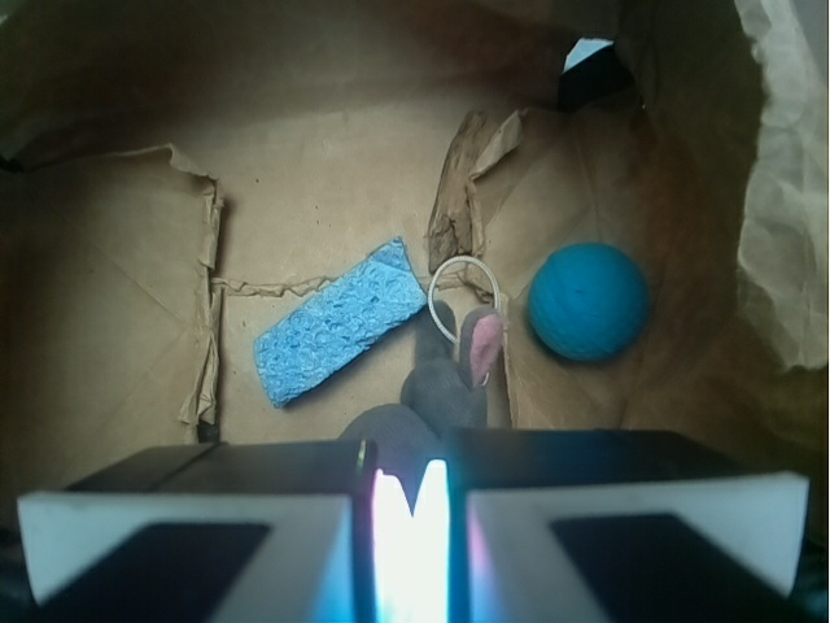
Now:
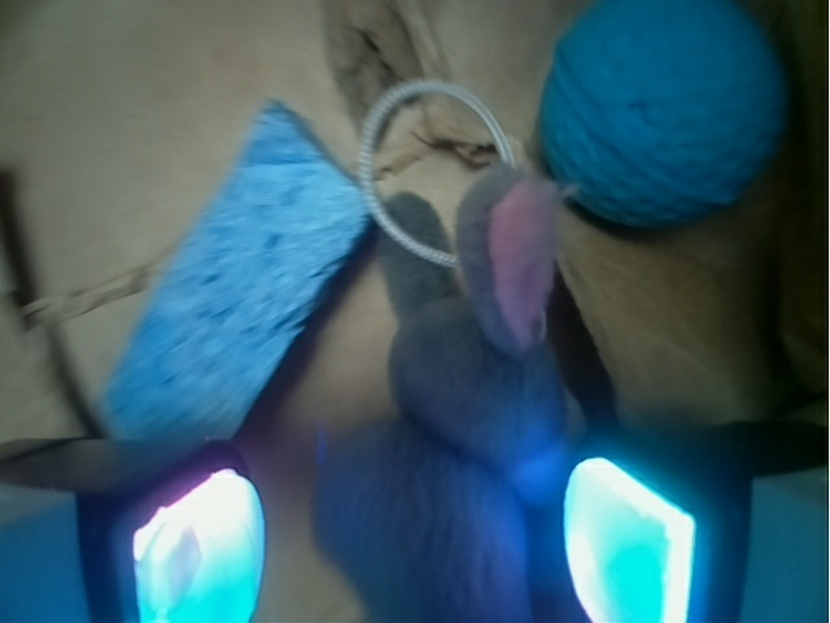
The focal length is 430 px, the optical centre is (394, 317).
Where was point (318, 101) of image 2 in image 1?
[414, 239]
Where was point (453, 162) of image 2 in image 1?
[471, 295]
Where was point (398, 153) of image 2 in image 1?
[445, 280]
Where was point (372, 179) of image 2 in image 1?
[431, 290]
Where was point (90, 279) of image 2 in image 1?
[254, 279]
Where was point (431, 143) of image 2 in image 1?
[463, 281]
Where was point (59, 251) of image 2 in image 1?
[243, 257]
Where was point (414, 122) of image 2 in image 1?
[459, 269]
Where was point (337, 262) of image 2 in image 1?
[400, 322]
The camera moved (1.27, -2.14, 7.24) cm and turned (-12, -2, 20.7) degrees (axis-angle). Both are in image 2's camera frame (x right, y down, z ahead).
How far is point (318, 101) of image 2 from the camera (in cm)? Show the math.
Match in image 1: (414, 239)
Lens distortion: small
Corrected for the turn = (414, 239) rotated by (12, 2, -20.7) degrees = (383, 138)
Disparity in x = 383 - 318 = 65 px
Pixels from centre = 383 - 394 = -11 px
Depth = (focal length * move right - pixels from centre * move ahead) / disparity = (430 * 1.27 - (-11) * 7.24) / 65 = (546.1 - (-79.64)) / 65 = 625.74 / 65 = 9.6 cm
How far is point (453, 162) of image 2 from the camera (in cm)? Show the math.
Match in image 1: (471, 295)
Lens distortion: small
Corrected for the turn = (471, 295) rotated by (12, 2, -20.7) degrees = (460, 174)
Disparity in y = 174 - 162 = 12 px
Pixels from centre = 174 - 317 = -143 px
Depth = (focal length * move down - pixels from centre * move ahead) / disparity = (430 * (-2.14) - (-143) * 7.24) / 12 = (-920.2 - (-1035.32)) / 12 = 115.12 / 12 = 9.6 cm
